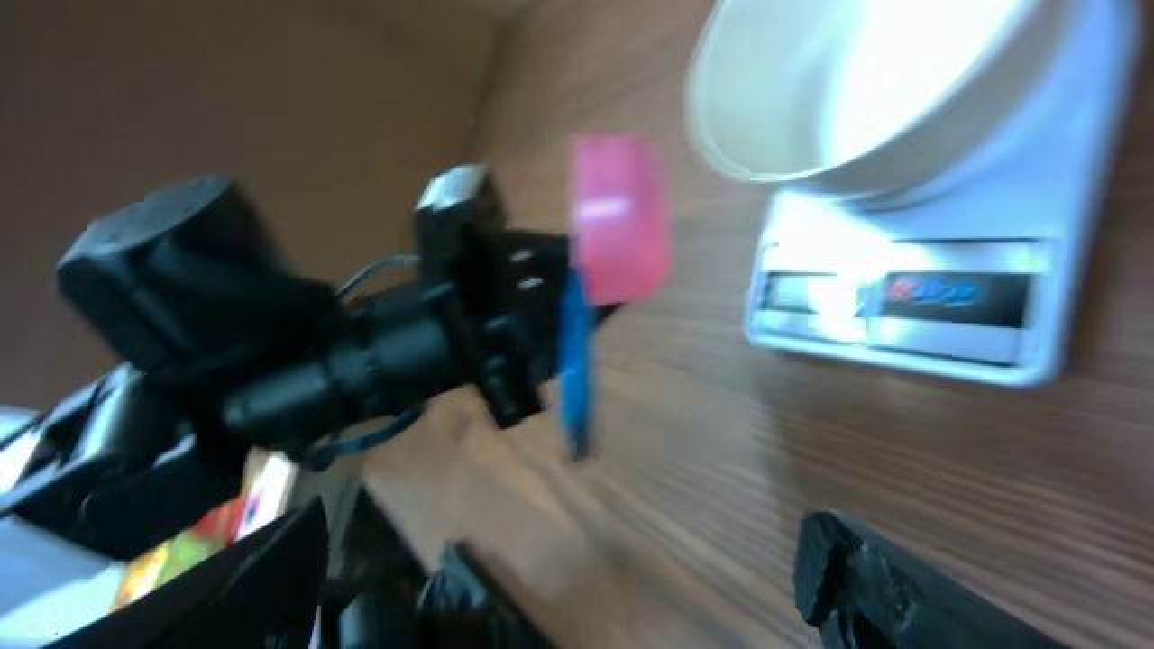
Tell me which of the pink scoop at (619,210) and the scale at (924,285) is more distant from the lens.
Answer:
The scale
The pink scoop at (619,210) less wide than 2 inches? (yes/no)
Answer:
Yes
